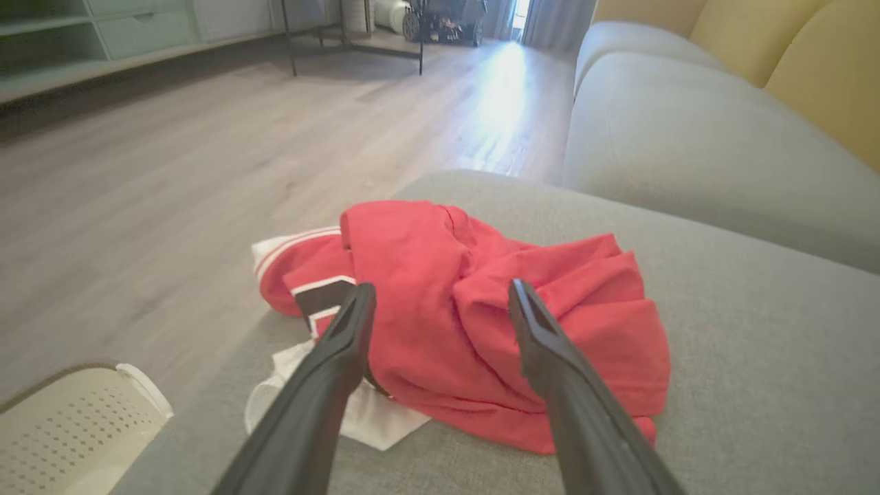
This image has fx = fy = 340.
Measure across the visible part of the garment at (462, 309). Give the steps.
True size ~ 12.6 cm
Endpoints: (442, 420), (478, 221)
Apparent size = sqrt((478 - 442)**2 + (420 - 221)**2) = 202 px
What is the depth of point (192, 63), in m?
1.859
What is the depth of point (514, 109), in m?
1.703
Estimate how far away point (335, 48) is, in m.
2.142
